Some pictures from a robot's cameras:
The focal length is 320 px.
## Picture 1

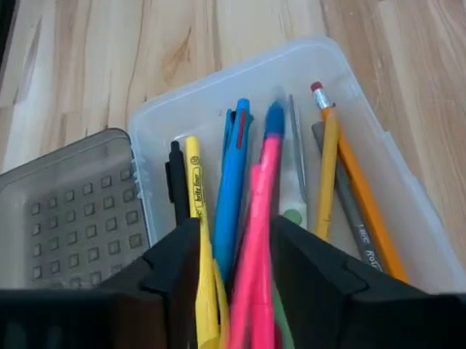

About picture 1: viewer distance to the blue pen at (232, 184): 0.183 metres
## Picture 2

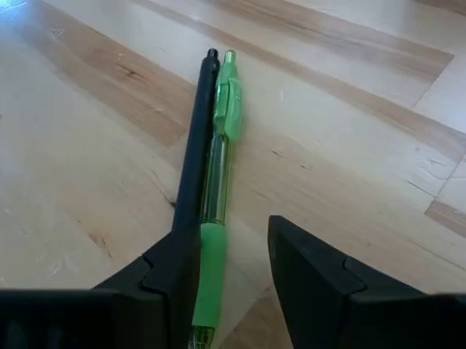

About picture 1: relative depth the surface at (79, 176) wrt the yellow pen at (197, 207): 0.051 metres
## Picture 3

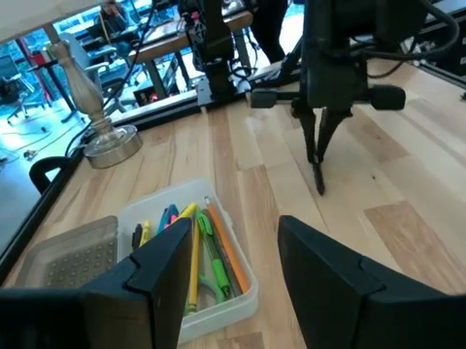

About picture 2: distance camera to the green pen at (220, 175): 0.127 metres
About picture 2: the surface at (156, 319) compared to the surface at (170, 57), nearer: the surface at (156, 319)
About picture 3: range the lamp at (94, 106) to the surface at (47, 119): 4.036 metres
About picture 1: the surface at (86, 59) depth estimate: 0.282 metres
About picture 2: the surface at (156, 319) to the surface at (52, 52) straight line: 0.206 metres
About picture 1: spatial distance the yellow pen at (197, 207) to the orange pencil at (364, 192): 0.090 metres
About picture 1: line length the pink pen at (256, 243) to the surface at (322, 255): 0.091 metres
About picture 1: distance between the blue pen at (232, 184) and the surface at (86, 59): 0.202 metres
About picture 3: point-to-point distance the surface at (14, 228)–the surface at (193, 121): 2.236 metres
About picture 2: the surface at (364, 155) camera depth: 0.131 metres
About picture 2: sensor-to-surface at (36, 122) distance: 0.163 metres
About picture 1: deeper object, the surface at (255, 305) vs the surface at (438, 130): the surface at (438, 130)
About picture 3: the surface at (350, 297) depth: 0.064 metres
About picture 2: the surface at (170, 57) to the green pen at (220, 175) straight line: 0.090 metres
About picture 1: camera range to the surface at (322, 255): 0.077 metres
